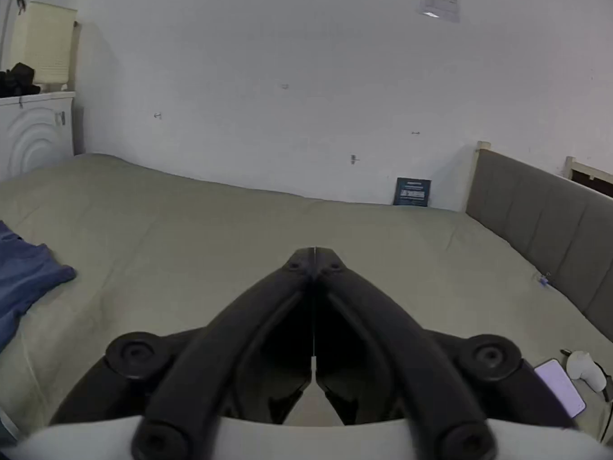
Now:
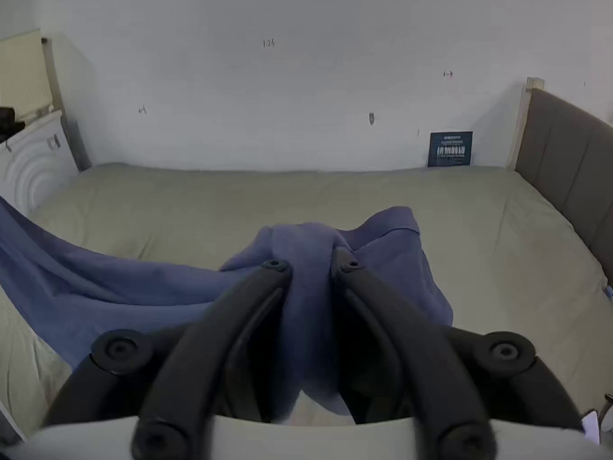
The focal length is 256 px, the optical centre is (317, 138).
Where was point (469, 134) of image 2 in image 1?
[428, 182]
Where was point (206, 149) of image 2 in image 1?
[208, 161]
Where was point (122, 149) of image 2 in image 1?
[123, 145]
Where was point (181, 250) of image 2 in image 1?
[189, 227]
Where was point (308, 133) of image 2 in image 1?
[300, 163]
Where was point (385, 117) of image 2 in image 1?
[362, 160]
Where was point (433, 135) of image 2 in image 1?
[399, 180]
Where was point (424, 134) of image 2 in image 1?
[392, 178]
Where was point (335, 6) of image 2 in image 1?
[340, 68]
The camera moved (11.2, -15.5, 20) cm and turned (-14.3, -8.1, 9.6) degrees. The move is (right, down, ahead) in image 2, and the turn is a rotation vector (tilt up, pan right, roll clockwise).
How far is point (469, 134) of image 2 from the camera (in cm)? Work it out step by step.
Match in image 1: (428, 182)
Lens distortion: too large to triangulate
Depth by eye ≈ 86.3 cm
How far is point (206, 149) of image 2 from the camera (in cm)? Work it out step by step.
Match in image 1: (208, 161)
Lens distortion: too large to triangulate
Depth by eye ≈ 99.2 cm
